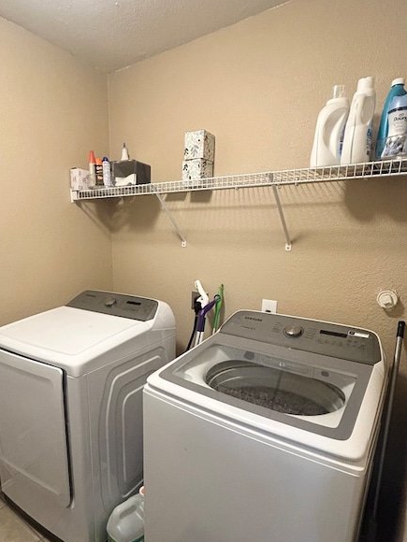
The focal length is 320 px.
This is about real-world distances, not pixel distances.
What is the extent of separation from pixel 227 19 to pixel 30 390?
1977 mm

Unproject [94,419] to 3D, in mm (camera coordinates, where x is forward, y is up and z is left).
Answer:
(1231, -618, 456)

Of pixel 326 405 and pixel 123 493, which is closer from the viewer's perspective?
pixel 326 405

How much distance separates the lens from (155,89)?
80.0 inches

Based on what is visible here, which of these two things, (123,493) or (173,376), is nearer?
(173,376)

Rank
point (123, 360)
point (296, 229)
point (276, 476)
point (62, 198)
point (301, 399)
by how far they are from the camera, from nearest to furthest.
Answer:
point (276, 476)
point (301, 399)
point (123, 360)
point (296, 229)
point (62, 198)

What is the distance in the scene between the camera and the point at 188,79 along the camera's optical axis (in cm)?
191

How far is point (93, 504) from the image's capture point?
1258 mm

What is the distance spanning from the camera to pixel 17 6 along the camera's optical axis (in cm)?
158

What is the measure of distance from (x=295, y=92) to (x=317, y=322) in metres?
1.06

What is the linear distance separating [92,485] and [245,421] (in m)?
0.88

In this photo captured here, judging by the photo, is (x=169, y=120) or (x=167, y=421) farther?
(x=169, y=120)

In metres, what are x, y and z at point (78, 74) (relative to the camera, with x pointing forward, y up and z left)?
(2.03, 1.16, 0.76)

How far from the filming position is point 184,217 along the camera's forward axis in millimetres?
1965

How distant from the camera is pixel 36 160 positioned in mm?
1811

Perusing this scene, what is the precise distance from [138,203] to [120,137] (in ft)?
1.57

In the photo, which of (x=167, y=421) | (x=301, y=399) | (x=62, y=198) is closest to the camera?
(x=167, y=421)

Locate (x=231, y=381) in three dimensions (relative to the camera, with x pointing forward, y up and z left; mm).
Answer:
(1262, -456, -110)

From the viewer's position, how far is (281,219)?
164cm

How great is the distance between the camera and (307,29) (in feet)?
5.21

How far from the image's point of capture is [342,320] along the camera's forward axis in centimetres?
156

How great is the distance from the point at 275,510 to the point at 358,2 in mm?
1880

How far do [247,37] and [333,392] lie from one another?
1683 mm
